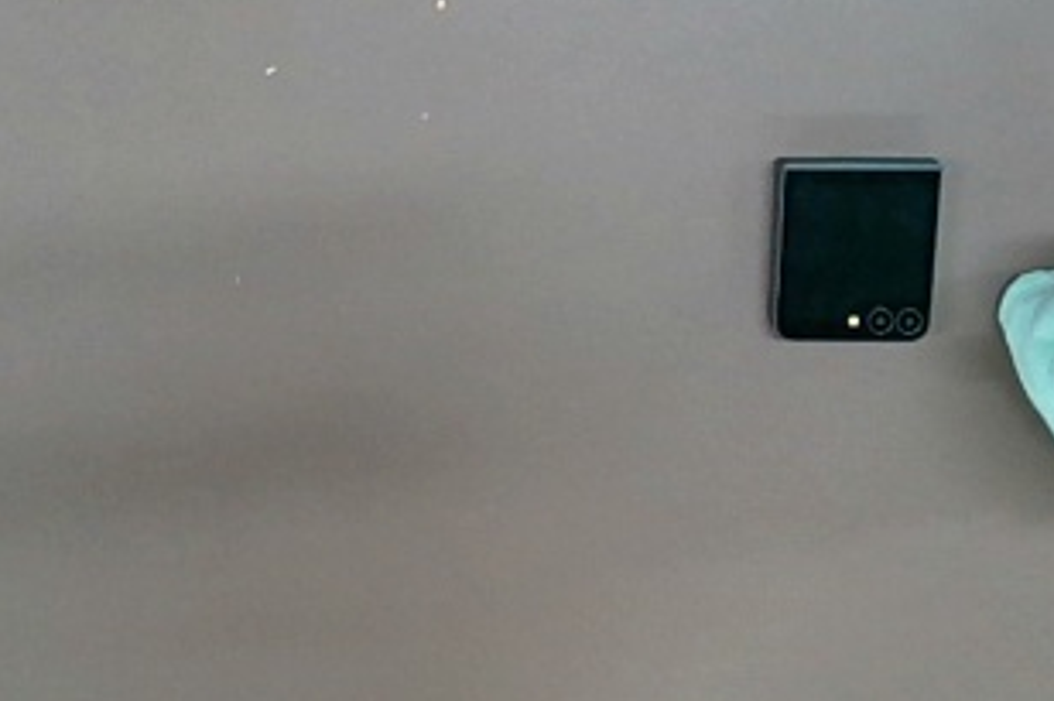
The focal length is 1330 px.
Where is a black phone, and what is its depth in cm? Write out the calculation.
Pixel: (853, 217)
Edges: (855, 159), (855, 340)
Size in pixels = 340 - 159 = 181 px
Actual size ≈ 8.3 cm
Distance = focal length * actual size / size in pixels = 1330 * 8.3 / 181 = 61.0 cm
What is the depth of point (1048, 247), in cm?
60.5
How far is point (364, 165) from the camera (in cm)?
60.6
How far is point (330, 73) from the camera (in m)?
0.60
